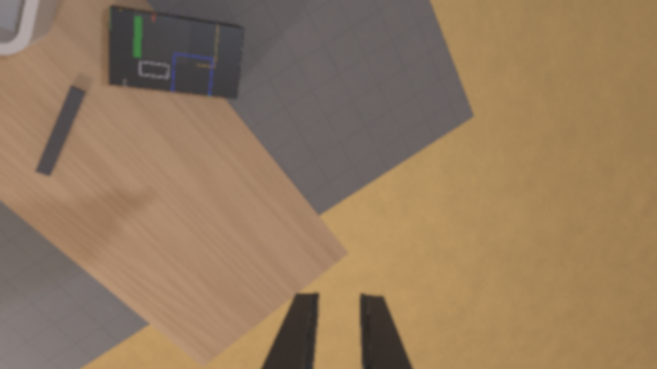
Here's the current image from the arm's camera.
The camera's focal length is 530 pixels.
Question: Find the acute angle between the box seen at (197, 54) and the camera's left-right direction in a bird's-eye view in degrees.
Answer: about 10°

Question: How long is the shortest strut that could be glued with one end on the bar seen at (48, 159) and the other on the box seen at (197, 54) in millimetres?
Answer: about 25 millimeters

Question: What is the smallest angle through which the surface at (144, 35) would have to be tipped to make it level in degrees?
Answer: about 0°

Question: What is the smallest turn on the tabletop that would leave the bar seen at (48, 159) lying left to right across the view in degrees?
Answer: about 60°

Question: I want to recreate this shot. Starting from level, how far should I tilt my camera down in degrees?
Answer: about 64°

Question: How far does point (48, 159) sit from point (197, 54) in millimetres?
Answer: about 170 millimeters

